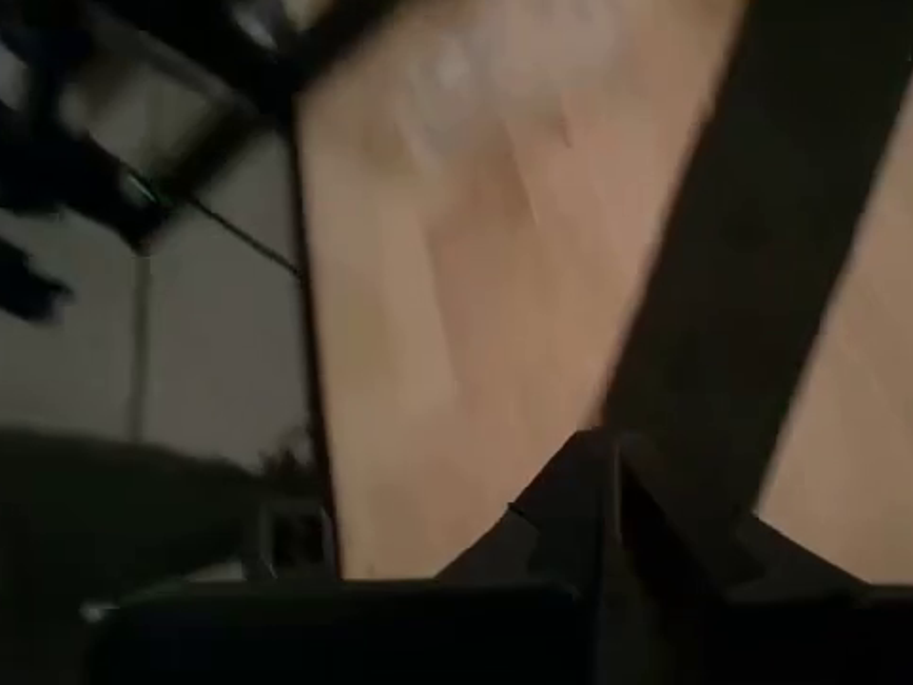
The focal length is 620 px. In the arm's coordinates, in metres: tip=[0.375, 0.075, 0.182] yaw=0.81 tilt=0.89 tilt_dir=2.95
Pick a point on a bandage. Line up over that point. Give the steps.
Bandage: pixel (775, 250)
Spot straight below the gripper: (827, 520)
Offset right in the picture: about -0.005 m
Offset up in the picture: about 0.126 m
Picture right, in the arm's axes = (cos(yaw), sin(yaw)) = (cos(0.81), sin(0.81)) = (0.689, 0.724)
Picture up, in the arm's axes = (-sin(yaw), cos(yaw)) = (-0.724, 0.689)
Move = offset right * picture right + offset up * picture up = -0.005 * (0.689, 0.724) + 0.126 * (-0.724, 0.689) = (-0.095, 0.083) m
New position = tip + move = (0.375, 0.075) + (-0.095, 0.083) = (0.280, 0.158) m
Distance to move = sqrt((-0.095)^2 + 0.083^2) = 0.126 m
Already lined up (within 0.02 m)? 0.126 >= 0.02, so no
